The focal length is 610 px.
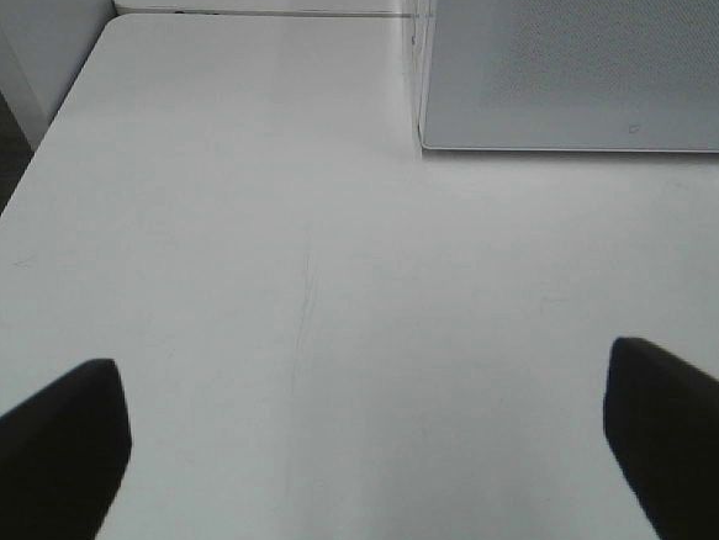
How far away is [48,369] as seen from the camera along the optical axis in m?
0.411

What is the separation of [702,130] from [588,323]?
20.9 cm

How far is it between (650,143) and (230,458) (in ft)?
1.357

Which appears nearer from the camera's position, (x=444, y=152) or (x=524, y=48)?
(x=524, y=48)

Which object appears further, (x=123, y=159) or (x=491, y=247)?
(x=123, y=159)

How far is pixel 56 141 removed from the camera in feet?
1.821

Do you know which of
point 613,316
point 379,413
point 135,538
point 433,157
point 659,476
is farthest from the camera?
point 433,157

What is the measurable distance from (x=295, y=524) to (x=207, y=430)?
8.0cm

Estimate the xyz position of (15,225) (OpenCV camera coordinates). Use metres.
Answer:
(-0.273, -0.036, 0.492)

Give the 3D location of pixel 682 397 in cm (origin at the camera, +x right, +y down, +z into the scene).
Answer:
(5.0, 2.0, 9.6)

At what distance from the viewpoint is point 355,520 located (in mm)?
348

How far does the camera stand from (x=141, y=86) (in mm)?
603

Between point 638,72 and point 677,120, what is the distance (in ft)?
0.214

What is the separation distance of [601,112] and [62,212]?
44.3 centimetres

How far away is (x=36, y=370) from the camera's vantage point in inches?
16.16

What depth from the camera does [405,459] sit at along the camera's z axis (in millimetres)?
370

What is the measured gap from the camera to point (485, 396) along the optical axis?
393mm

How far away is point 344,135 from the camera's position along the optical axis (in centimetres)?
55.5

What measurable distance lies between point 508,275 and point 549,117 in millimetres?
142

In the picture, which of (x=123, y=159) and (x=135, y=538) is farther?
(x=123, y=159)

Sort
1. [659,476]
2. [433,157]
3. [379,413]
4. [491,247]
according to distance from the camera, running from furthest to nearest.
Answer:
[433,157] → [491,247] → [379,413] → [659,476]

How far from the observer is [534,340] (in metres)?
0.418

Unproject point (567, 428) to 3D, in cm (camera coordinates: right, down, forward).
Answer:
(12.8, 9.7, 38.0)
